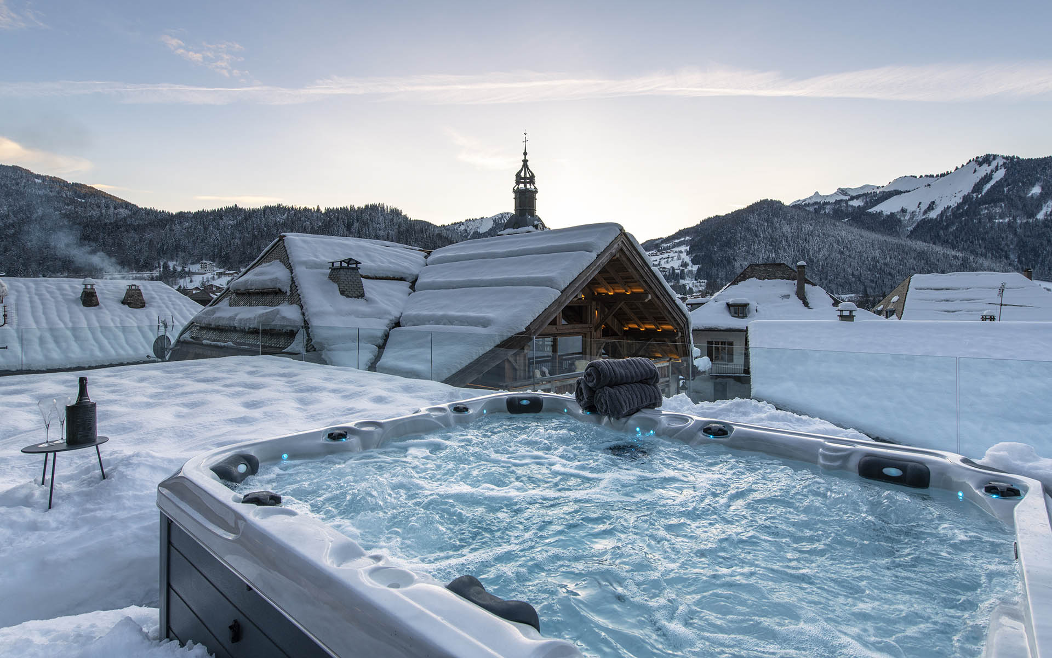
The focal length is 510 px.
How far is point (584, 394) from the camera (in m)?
4.49
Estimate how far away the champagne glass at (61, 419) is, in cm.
292.6
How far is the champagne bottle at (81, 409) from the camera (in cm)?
287.9
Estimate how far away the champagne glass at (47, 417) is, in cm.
289.5
